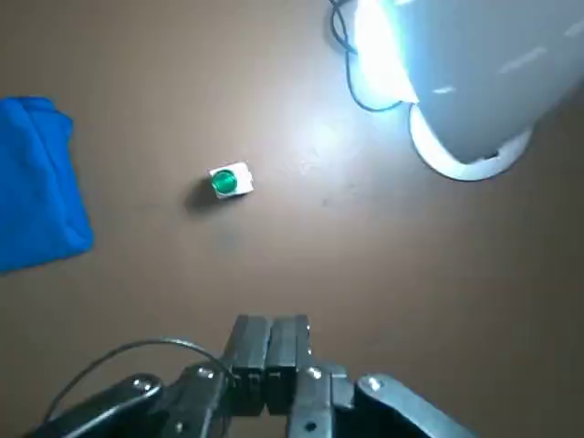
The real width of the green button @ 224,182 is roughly 22 millimetres.
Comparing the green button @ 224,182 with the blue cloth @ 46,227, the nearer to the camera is the green button.
